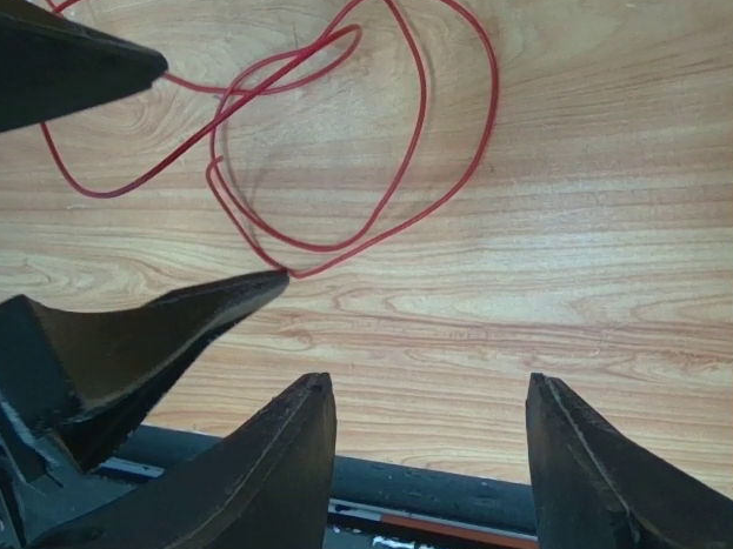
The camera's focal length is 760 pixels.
<question>Please report the distance between the lens and pixel x=710, y=214.</question>
<answer>Roughly 22.5 centimeters</answer>
<question>Give me the depth of pixel x=14, y=266.</question>
<answer>Roughly 42.2 centimeters</answer>
<question>Does the camera see pixel x=698, y=252 from a shorter distance than pixel x=358, y=527? Answer yes or no.</question>
<answer>Yes</answer>
<question>Distance, pixel x=698, y=252 to pixel x=480, y=248?</question>
<answer>Roughly 7.5 centimeters</answer>
<question>Quick one: depth of pixel x=79, y=46?</question>
<answer>Roughly 21.5 centimeters</answer>
<question>Calculate the distance from pixel x=14, y=266 to pixel x=358, y=527.</question>
<answer>Roughly 23.2 centimeters</answer>
<question>Tell me how far into the scene pixel x=515, y=171 sits, measured from the camera.</question>
<answer>Roughly 25.4 centimeters</answer>
<question>Could you tell me how far apart pixel x=710, y=214 and pixel x=515, y=171 really are?</question>
<answer>Roughly 6.4 centimeters</answer>
